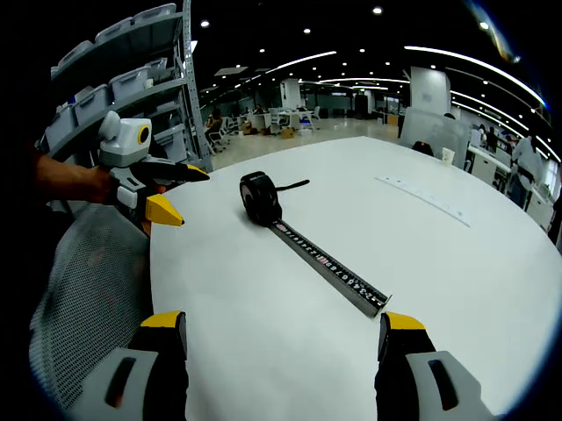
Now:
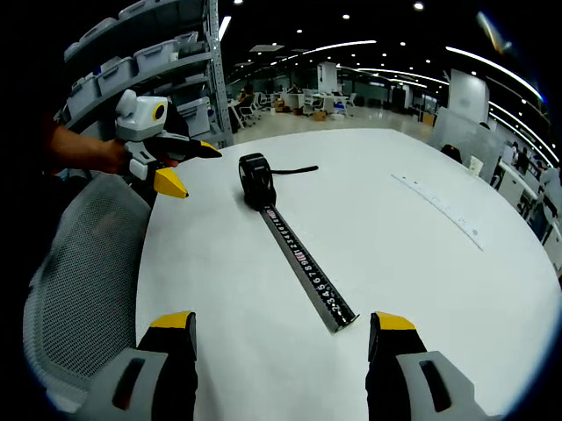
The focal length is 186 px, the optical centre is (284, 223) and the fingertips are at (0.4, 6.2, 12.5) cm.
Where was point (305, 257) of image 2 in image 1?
[327, 260]
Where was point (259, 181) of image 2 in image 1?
[266, 198]
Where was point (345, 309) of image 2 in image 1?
[377, 295]
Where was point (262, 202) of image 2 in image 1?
[271, 217]
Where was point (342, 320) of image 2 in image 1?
[377, 304]
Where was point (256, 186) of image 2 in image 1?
[263, 203]
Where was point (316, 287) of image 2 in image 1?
[346, 282]
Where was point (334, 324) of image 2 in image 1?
[371, 309]
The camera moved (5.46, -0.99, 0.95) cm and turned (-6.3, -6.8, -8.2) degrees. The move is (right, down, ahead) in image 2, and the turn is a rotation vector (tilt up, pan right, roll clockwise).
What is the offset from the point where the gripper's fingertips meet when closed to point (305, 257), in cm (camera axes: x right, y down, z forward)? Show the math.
Same point in image 1: (327, 260)
Lens distortion: small
Without the rotation = (327, 260) rotated by (6.3, 6.8, 8.2) degrees = (346, 247)
Parallax in x = 346 − 305 = 41 px
Pixels from centre = 346 − 284 = 62 px
Depth = (focal length × move right − pixels from centre × move ahead) ÷ parallax = (186 × 5.46 − 62 × 0.95) ÷ 41 = (1015.56 − 58.9) ÷ 41 = 956.66 ÷ 41 = 23.3 cm
Right of the camera = (x − centre x) × depth ÷ focal length = (305 − 284) × 23.3 ÷ 186 = 2.6 cm
Down from the camera = (y − centre y) × depth ÷ focal length = (257 − 223) × 23.3 ÷ 186 = 4.3 cm
From the fingertips = (right, down, depth) − fingertips = (2.6, 4.3, 23.3) − (0.4, 6.2, 12.5) = (2.2, -1.9, 10.8) cm
Is that point where the fingertips would close? no
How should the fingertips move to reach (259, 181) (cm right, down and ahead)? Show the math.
Same point in image 1: (266, 198)
Lens distortion: small
Without the rotation = (266, 198) rotated by (6.3, 6.8, 8.2) degrees = (293, 176)
Parallax in x = 293 − 259 = 34 px
Pixels from centre = 293 − 284 = 9 px
Depth = (focal length × move right − pixels from centre × move ahead) ÷ parallax = (186 × 5.46 − 9 × 0.95) ÷ 34 = (1015.56 − 8.55) ÷ 34 = 1007.01 ÷ 34 = 29.6 cm
Right of the camera = (x − centre x) × depth ÷ focal length = (259 − 284) × 29.6 ÷ 186 = -4.0 cm
Down from the camera = (y − centre y) × depth ÷ focal length = (181 − 223) × 29.6 ÷ 186 = -6.7 cm
From the fingertips = (right, down, depth) − fingertips = (-4.0, -6.7, 29.6) − (0.4, 6.2, 12.5) = (-4.4, -12.9, 17.1) cm
Is that point where the fingertips would close? no
